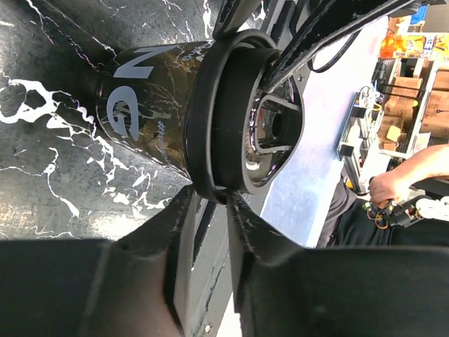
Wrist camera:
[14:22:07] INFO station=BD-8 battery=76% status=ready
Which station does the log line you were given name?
The log line names station BD-8.
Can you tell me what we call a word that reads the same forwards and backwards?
A word that reads the same both ways is called a palindrome.
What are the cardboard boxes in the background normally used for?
Cardboard boxes are normally used for storing or shipping things.
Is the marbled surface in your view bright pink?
No, the marbled surface is dark with white veins.
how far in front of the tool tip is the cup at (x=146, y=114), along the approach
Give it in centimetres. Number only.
2.4
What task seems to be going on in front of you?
It looks like I'm handling a dark cylindrical container with a black rim, perhaps to pick it up or set it down.
